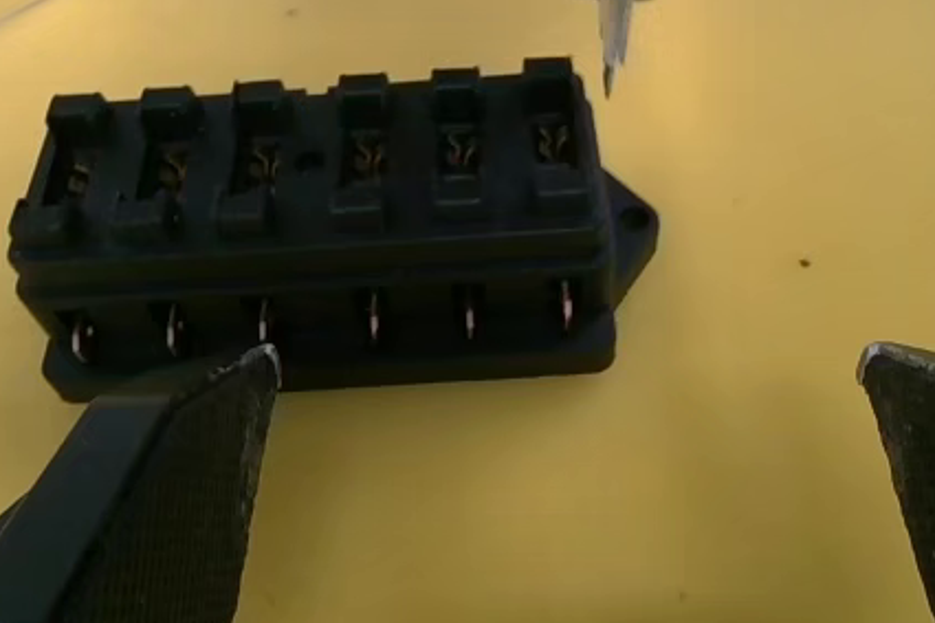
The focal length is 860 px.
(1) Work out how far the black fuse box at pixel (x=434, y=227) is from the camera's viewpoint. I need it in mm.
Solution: Roughly 125 millimeters
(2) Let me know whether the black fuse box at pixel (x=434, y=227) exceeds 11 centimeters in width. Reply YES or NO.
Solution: NO
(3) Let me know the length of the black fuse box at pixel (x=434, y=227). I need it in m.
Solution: Roughly 0.102 meters
